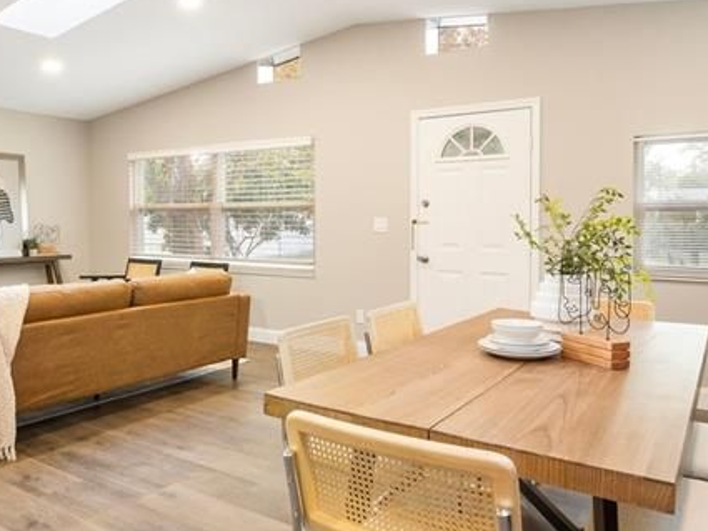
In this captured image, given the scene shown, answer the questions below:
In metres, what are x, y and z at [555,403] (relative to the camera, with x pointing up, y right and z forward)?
(-0.33, 0.48, 1.54)

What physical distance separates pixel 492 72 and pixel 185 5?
2288 millimetres

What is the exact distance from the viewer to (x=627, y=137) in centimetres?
402

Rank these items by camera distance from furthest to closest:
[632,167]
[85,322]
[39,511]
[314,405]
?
1. [632,167]
2. [85,322]
3. [39,511]
4. [314,405]

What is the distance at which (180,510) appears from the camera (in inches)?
98.4

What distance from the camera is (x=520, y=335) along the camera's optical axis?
1994 millimetres

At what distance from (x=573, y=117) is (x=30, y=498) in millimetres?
3835

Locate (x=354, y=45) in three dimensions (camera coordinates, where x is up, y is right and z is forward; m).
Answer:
(1.87, -0.02, 5.07)

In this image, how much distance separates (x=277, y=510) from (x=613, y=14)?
11.9 feet

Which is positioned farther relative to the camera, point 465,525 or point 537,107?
point 537,107

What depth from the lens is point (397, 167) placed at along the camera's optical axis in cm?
495

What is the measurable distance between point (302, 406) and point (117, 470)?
1815 mm

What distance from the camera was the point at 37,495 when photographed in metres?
2.60

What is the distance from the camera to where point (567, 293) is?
7.85ft

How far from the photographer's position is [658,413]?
1466 mm

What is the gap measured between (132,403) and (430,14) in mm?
3518

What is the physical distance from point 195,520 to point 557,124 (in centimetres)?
335

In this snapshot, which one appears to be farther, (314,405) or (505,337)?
(505,337)

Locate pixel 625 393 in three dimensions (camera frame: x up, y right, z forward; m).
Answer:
(-0.32, 0.69, 1.63)

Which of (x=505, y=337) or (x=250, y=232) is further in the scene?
(x=250, y=232)

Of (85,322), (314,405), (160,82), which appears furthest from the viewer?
(160,82)

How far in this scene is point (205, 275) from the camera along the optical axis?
13.9 ft

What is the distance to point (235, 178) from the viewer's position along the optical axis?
5931 millimetres
